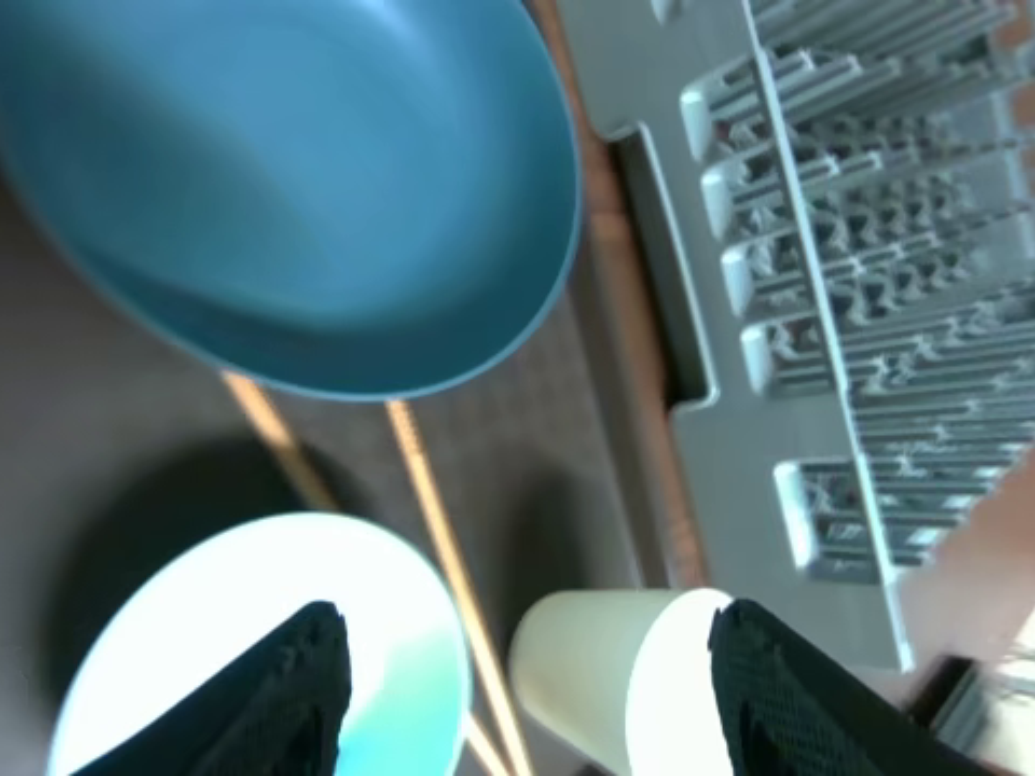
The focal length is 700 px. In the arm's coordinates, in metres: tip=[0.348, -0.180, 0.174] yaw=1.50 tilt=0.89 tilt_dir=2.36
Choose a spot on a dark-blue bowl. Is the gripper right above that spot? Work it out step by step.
Dark-blue bowl: at (290, 162)
Where the gripper would land: (224, 567)
Gap right in the picture ≈ 0.023 m
Gap up in the picture ≈ 0.148 m
Picture right, in the arm's axes = (cos(yaw), sin(yaw)) = (cos(1.50), sin(1.50)) = (0.071, 0.997)
Picture up, in the arm's axes = (-sin(yaw), cos(yaw)) = (-0.997, 0.071)
Move = gap right * picture right + gap up * picture up = 0.023 * (0.071, 0.997) + 0.148 * (-0.997, 0.071) = (-0.146, 0.033) m
Goal = tip + move = (0.348, -0.180) + (-0.146, 0.033) = (0.202, -0.147) m
Length of the move = sqrt((-0.146)^2 + 0.033^2) = 0.150 m
Lined up (within 0.02 m)? 0.150 >= 0.02, so no
